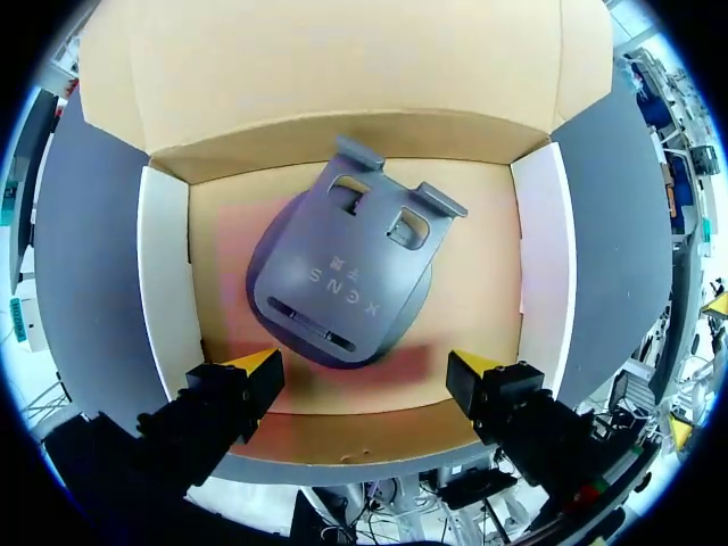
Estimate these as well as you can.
[request] Please tell me the depth of the dark grey metal phone stand at (342, 274) as seen from the camera.
[reply] 8.9 centimeters
[request] For this image, determine the depth of the spot at pixel (256, 418).
[reply] 7.0 centimeters
[request] Find the distance between the spot at pixel (175, 148) and the camera.
[reply] 6.7 centimeters
[request] By how much does the camera's distance to the spot at pixel (447, 272) exceed its distance to the spot at pixel (429, 102)?
[reply] 4.4 centimeters
[request] Judging by depth only, is the spot at pixel (399, 405) nearer to the viewer than the spot at pixel (374, 221)?
[reply] No
